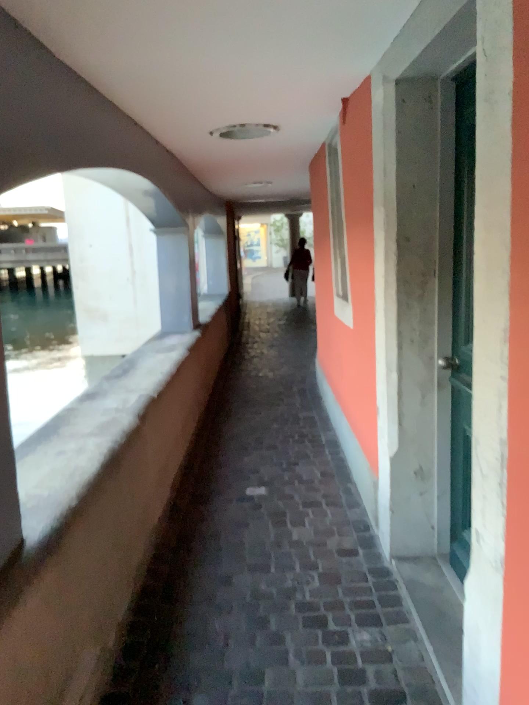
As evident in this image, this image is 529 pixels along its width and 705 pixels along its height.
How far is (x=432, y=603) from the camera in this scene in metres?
2.13

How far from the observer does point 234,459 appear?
3625 millimetres

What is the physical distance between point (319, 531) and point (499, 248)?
1.84 m

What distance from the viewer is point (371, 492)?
2893 millimetres

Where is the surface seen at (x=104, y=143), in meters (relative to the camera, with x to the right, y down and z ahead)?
(-0.64, -0.82, 2.39)

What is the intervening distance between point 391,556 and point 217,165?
11.3 feet

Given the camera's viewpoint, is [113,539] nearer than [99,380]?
Yes

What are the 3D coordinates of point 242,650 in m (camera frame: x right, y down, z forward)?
(-0.07, 1.02, 1.97)

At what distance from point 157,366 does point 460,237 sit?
1954 millimetres

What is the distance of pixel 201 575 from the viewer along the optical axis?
2404 millimetres

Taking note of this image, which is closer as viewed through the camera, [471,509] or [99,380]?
[471,509]

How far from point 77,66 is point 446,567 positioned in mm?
2290

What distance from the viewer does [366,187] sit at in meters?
2.59

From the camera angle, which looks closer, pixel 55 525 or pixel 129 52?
pixel 55 525

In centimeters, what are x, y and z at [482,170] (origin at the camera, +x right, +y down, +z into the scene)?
(47, -37, 125)

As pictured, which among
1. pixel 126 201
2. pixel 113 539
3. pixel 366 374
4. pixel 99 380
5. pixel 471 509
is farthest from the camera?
pixel 126 201

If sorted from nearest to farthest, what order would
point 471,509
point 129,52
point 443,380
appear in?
point 471,509 → point 129,52 → point 443,380

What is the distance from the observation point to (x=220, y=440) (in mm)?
3965

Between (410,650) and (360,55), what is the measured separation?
205 centimetres

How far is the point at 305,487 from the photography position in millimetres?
3195

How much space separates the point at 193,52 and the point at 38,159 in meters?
0.66

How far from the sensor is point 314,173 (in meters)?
4.70

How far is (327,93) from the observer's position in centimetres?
265
